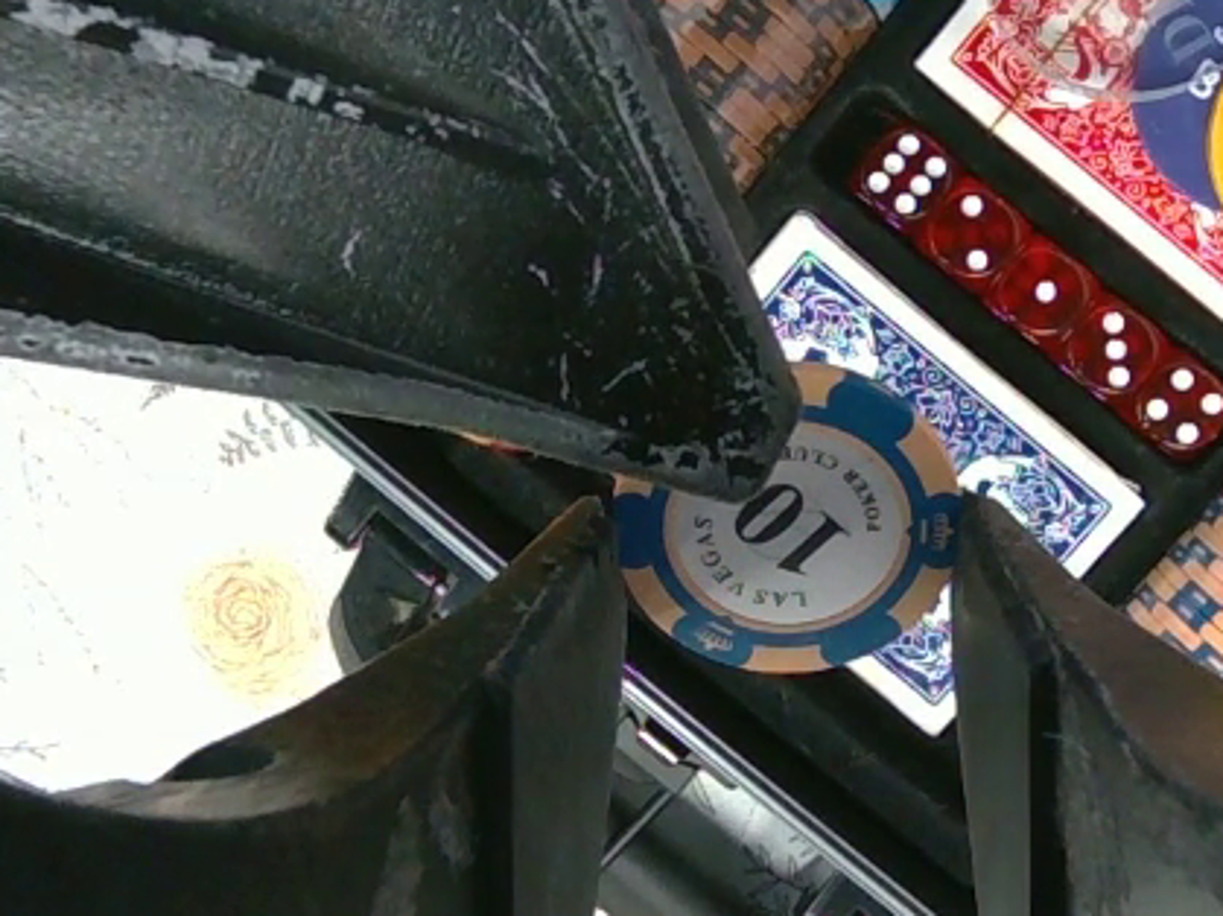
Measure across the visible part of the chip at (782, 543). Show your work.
Actual size ≈ 3.8 cm
Opposite edges: (658, 626), (938, 441)
Apparent size = √((938 - 658)² + (626 - 441)²) = 336 px
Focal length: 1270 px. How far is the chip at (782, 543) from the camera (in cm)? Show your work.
Depth = focal length · actual size / apparent size = 1270 · 3.8 / 336 = 14.4 cm
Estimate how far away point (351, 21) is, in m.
0.09
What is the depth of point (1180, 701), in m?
0.08
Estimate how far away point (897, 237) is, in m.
0.26
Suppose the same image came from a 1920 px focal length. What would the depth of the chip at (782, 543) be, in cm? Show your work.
Depth = focal length · actual size / apparent size = 1920 · 3.8 / 336 = 21.7 cm
